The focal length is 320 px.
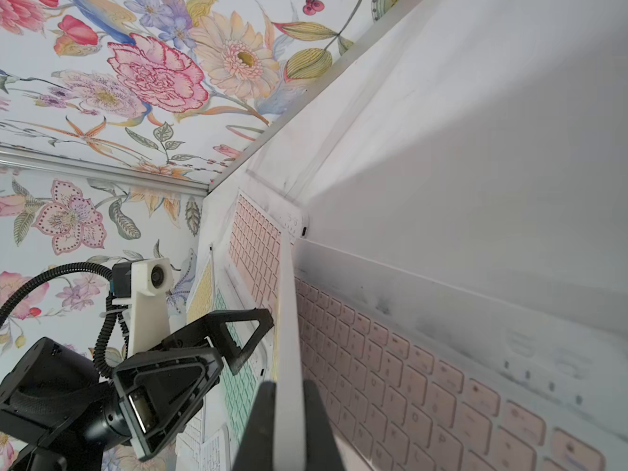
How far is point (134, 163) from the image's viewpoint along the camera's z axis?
27.93 inches

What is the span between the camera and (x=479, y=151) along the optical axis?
0.571 ft

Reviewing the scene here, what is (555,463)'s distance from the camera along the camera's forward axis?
128 mm

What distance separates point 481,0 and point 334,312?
207 millimetres

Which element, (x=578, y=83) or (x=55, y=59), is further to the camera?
(x=55, y=59)

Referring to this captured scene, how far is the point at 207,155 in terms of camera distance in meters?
0.643

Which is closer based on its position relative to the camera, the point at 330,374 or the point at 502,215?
the point at 502,215

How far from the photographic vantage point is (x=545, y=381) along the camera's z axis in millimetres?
133

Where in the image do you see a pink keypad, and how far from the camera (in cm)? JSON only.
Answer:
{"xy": [430, 389], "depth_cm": 17.3}

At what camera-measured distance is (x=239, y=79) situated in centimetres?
39.2

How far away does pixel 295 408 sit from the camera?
7.9 cm

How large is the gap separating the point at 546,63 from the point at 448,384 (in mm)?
147

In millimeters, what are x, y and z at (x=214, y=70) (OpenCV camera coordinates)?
(-127, -193, 379)

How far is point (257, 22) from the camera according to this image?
1.010 ft

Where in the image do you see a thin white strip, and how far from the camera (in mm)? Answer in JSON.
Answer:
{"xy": [289, 331], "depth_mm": 107}

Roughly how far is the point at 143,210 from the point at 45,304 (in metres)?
0.289

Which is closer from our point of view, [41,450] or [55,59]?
[41,450]

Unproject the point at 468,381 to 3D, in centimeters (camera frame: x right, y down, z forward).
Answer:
(7.1, 6.3, 15.7)

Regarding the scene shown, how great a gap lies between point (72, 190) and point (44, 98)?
32.0 centimetres
